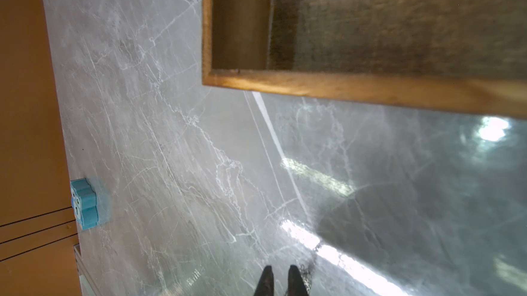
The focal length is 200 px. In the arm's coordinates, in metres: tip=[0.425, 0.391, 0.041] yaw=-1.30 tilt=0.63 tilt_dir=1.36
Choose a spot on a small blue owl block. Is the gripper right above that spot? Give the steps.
Small blue owl block: pixel (82, 192)
Spot straight below the gripper: (306, 247)
Gap right in the image: about -0.380 m
Gap up in the image: about -0.039 m (as if seen from straight overhead; perspective puts the point's pixel above the landing spot)
Image right, in the arm's axes = (cos(yaw), sin(yaw)) = (cos(-1.30), sin(-1.30)) = (0.267, -0.964)
Image up, in the arm's axes = (-sin(yaw), cos(yaw)) = (0.964, 0.267)
Move = gap right * image right + gap up * image up = -0.380 * (0.267, -0.964) + (-0.039) * (0.964, 0.267) = (-0.139, 0.356) m
Goal = tip + move = (0.425, 0.391) + (-0.139, 0.356) = (0.286, 0.747) m
Distance to move = sqrt((-0.139)^2 + 0.356^2) = 0.382 m
Lined up (within 0.02 m)? 0.382 >= 0.02, so no
